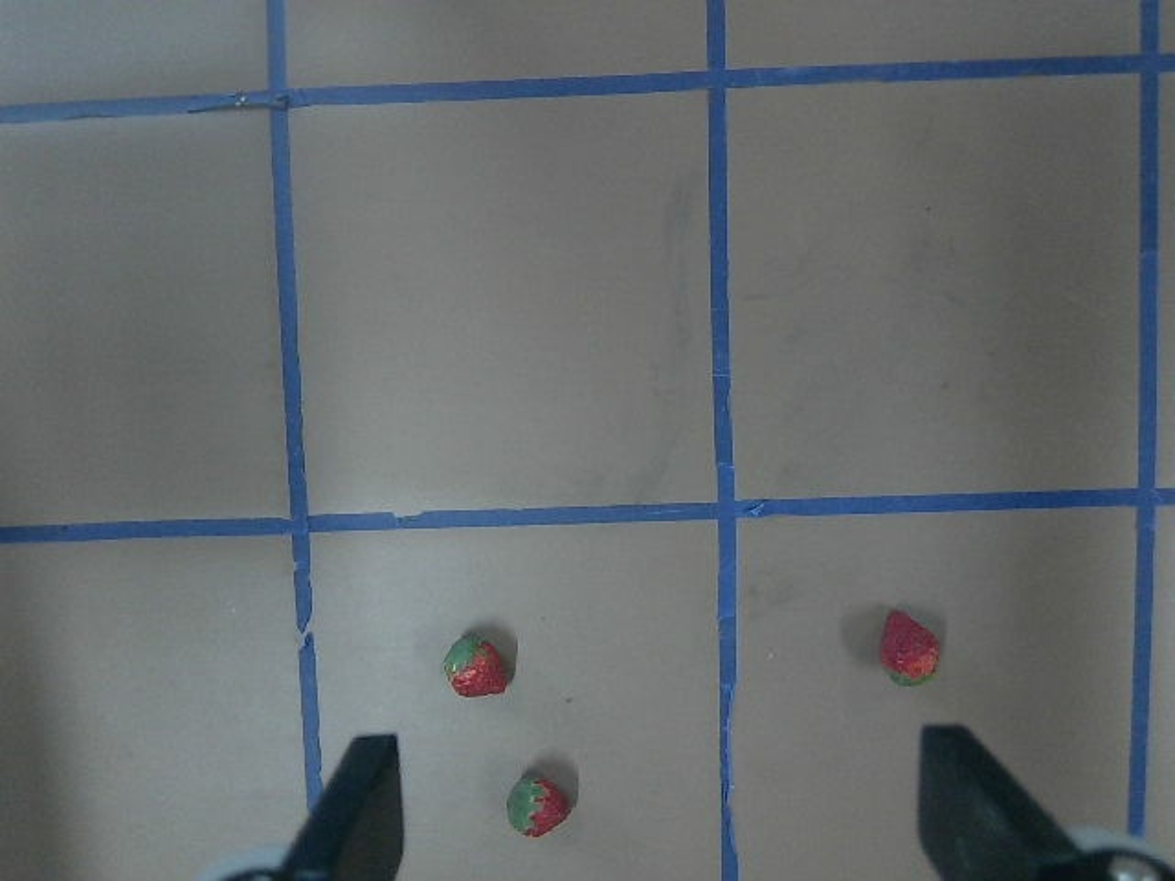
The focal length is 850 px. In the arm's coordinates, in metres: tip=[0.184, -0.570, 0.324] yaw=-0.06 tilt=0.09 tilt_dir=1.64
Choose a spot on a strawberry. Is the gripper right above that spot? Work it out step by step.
Strawberry: at (907, 643)
Going straight down, the gripper lands at: (625, 536)
Gap right in the picture ≈ 0.152 m
Gap up in the picture ≈ -0.058 m
Picture right, in the arm's axes = (cos(yaw), sin(yaw)) = (cos(-0.06), sin(-0.06)) = (0.998, -0.060)
Picture up, in the arm's axes = (-sin(yaw), cos(yaw)) = (0.060, 0.998)
Move = gap right * picture right + gap up * picture up = 0.152 * (0.998, -0.060) + (-0.058) * (0.060, 0.998) = (0.148, -0.067) m
Goal = tip + move = (0.184, -0.570) + (0.148, -0.067) = (0.332, -0.637) m
Length of the move = sqrt(0.148^2 + (-0.067)^2) = 0.162 m
Lined up (within 0.02 m)? 0.162 >= 0.02, so no
